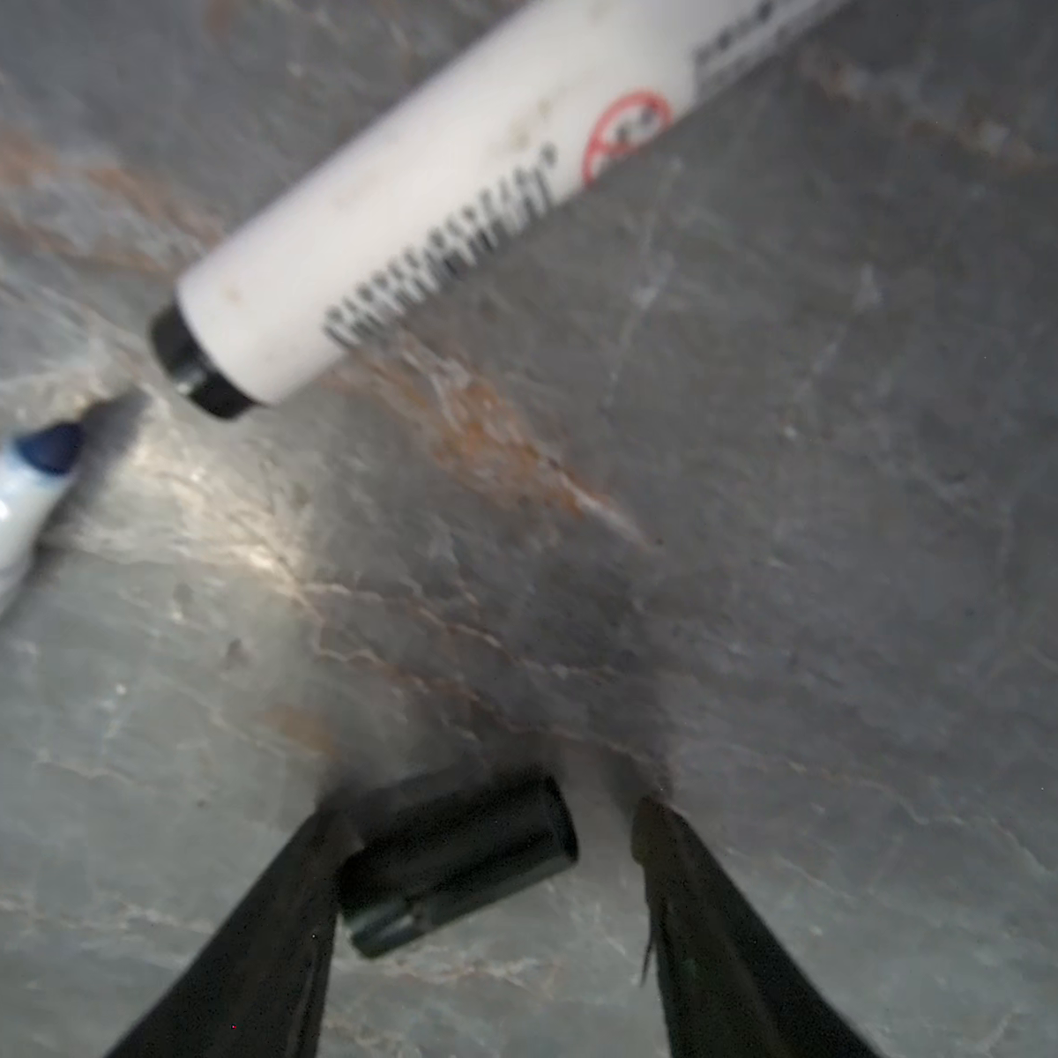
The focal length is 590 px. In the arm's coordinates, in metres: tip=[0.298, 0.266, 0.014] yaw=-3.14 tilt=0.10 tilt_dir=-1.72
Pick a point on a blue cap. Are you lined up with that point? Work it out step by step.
Blue cap: at (51, 450)
Spot straight below the gripper: (487, 848)
Error right in the picture ≈ -0.047 m
Error up in the picture ≈ 0.063 m
Picture right, in the arm's axes = (cos(yaw), sin(yaw)) = (cos(-3.14), sin(-3.14)) = (-1.000, -0.002)
Picture up, in the arm's axes = (-sin(yaw), cos(yaw)) = (0.002, -1.000)
Move = error right · picture right + error up · picture up = -0.047 · (-1.000, -0.002) + 0.063 · (0.002, -1.000) = (0.047, -0.063) m
New position = tip + move = (0.298, 0.266) + (0.047, -0.063) = (0.345, 0.203) m
Distance to move = √(0.047² + (-0.063)²) = 0.079 m
Lined up (within 0.02 m)? 0.079 ≥ 0.02, so no
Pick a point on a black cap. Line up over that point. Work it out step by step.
Black cap: at (197, 380)
Spot straight below the gripper: (487, 848)
Error right in the picture ≈ -0.027 m
Error up in the picture ≈ 0.071 m
Picture right, in the arm's axes = (cos(yaw), sin(yaw)) = (cos(-3.14), sin(-3.14)) = (-1.000, -0.002)
Picture up, in the arm's axes = (-sin(yaw), cos(yaw)) = (0.002, -1.000)
Move = error right · picture right + error up · picture up = -0.027 · (-1.000, -0.002) + 0.071 · (0.002, -1.000) = (0.027, -0.071) m
New position = tip + move = (0.298, 0.266) + (0.027, -0.071) = (0.325, 0.195) m
Distance to move = √(0.027² + (-0.071)²) = 0.076 m
Lined up to begin with (within 0.02 m)? 0.076 ≥ 0.02, so no
